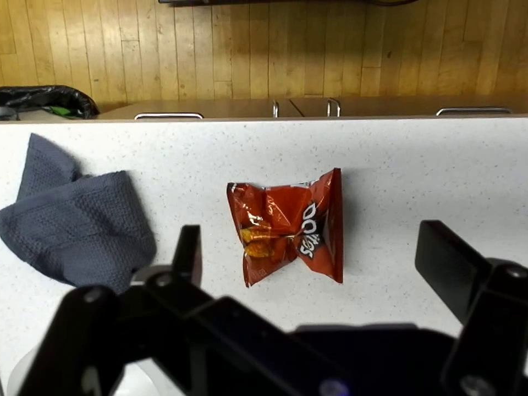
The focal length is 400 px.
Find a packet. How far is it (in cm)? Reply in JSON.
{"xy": [286, 225], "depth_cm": 44.4}
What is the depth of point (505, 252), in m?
0.480
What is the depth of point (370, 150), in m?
0.458
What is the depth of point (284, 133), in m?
0.461
